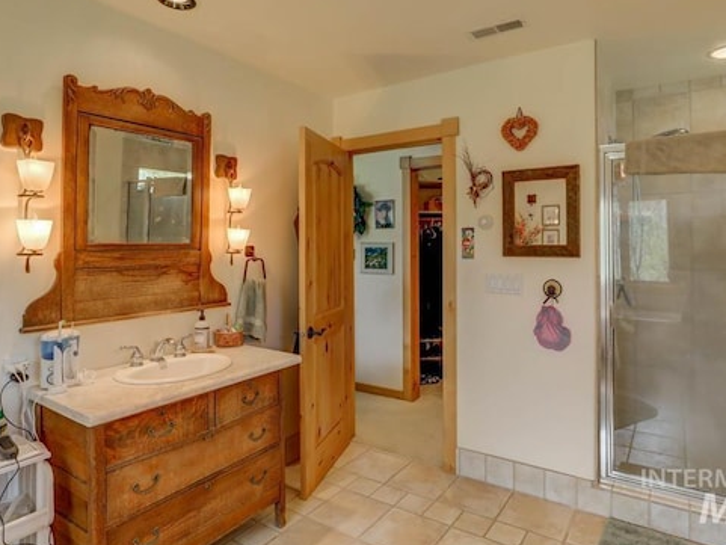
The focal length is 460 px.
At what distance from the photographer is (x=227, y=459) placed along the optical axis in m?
2.10

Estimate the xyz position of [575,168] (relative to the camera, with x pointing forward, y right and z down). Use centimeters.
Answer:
(246, 118, -58)

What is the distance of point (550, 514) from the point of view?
249 centimetres

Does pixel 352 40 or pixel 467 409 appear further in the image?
pixel 467 409

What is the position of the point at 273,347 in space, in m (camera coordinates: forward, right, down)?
(3.03, -0.58, 0.49)

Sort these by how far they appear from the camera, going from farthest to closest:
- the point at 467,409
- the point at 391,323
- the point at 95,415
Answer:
the point at 391,323
the point at 467,409
the point at 95,415

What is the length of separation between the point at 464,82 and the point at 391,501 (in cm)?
256

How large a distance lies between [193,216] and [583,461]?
100 inches

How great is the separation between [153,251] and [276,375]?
891 mm

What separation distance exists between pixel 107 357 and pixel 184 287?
494mm

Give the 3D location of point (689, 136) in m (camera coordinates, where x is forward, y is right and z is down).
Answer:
(2.19, 1.62, -0.68)

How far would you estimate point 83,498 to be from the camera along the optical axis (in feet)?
5.48

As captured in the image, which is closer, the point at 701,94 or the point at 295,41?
the point at 295,41

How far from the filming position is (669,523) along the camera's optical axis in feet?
7.53

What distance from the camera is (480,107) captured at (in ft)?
9.10

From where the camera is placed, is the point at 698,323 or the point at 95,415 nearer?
the point at 95,415

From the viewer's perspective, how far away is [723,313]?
240 centimetres

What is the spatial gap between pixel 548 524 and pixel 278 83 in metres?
3.06

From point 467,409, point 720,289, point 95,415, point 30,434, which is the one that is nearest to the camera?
point 95,415

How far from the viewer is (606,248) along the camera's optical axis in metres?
2.49

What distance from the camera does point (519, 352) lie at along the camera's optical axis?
8.86ft

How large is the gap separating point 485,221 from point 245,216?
1.48 meters

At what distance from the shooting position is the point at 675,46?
2.45 metres
